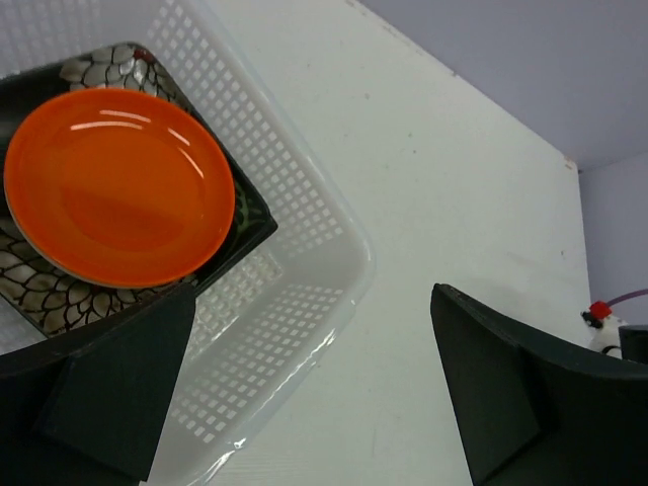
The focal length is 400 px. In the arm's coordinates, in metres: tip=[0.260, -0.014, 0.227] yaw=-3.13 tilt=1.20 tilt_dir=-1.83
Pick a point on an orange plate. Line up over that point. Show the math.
Orange plate: at (119, 187)
Going straight down, the gripper lands at: (163, 321)
Gap right in the image ≈ -0.053 m
Gap up in the image ≈ 0.091 m
Image right, in the arm's axes = (cos(yaw), sin(yaw)) = (cos(-3.13), sin(-3.13)) = (-1.000, -0.012)
Image up, in the arm's axes = (-sin(yaw), cos(yaw)) = (0.012, -1.000)
Move = gap right * image right + gap up * image up = -0.053 * (-1.000, -0.012) + 0.091 * (0.012, -1.000) = (0.054, -0.090) m
Goal = tip + move = (0.260, -0.014) + (0.054, -0.090) = (0.314, -0.104) m
Length of the move = sqrt(0.054^2 + (-0.090)^2) = 0.105 m
Already lined up (within 0.02 m)? 0.105 >= 0.02, so no
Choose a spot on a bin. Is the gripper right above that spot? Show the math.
Bin: at (329, 304)
Going straight down, the gripper lands at: (163, 321)
Gap right in the image ≈ 0.115 m
Gap up in the image ≈ 0.015 m
Image right, in the arm's axes = (cos(yaw), sin(yaw)) = (cos(-3.13), sin(-3.13)) = (-1.000, -0.012)
Image up, in the arm's axes = (-sin(yaw), cos(yaw)) = (0.012, -1.000)
Move = gap right * image right + gap up * image up = 0.115 * (-1.000, -0.012) + 0.015 * (0.012, -1.000) = (-0.115, -0.016) m
Goal = tip + move = (0.260, -0.014) + (-0.115, -0.016) = (0.145, -0.030) m
Length of the move = sqrt((-0.115)^2 + (-0.016)^2) = 0.116 m
Lined up (within 0.02 m)? 0.116 >= 0.02, so no
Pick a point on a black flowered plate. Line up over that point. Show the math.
Black flowered plate: at (35, 289)
Going straight down, the gripper lands at: (163, 321)
Gap right in the image ≈ -0.093 m
Gap up in the image ≈ 0.015 m
Image right, in the arm's axes = (cos(yaw), sin(yaw)) = (cos(-3.13), sin(-3.13)) = (-1.000, -0.012)
Image up, in the arm's axes = (-sin(yaw), cos(yaw)) = (0.012, -1.000)
Move = gap right * image right + gap up * image up = -0.093 * (-1.000, -0.012) + 0.015 * (0.012, -1.000) = (0.093, -0.014) m
Goal = tip + move = (0.260, -0.014) + (0.093, -0.014) = (0.353, -0.028) m
Length of the move = sqrt(0.093^2 + (-0.014)^2) = 0.094 m
Already lined up (within 0.02 m)? 0.094 >= 0.02, so no
